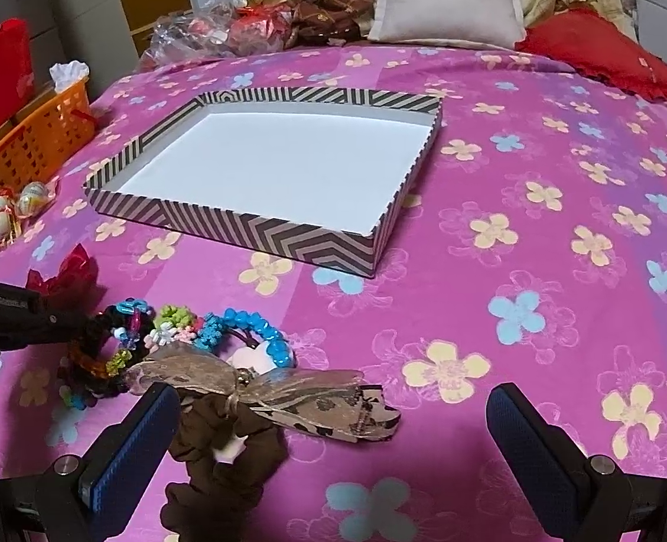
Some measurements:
Query: does the camera sit more than 10 inches from the brown scrunchie near (212, 478)
Result: no
Query: does the camera sit more than 5.7 inches from the spot at pixel (355, 314)
Result: yes
Query: does the camera sit more than 14 inches from the spot at pixel (180, 354)
Result: no
